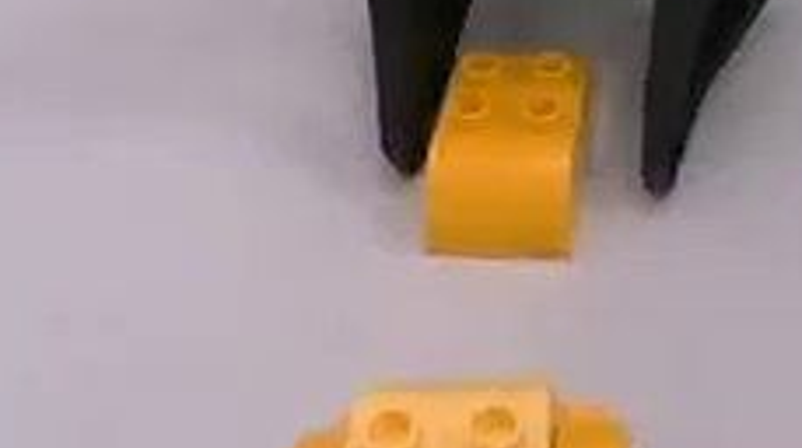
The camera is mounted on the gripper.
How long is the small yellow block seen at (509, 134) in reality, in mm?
around 49 mm
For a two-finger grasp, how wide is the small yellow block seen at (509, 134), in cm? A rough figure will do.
Around 3 cm, I'd say.
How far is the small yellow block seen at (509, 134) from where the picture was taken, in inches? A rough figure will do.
About 12 in from the camera.
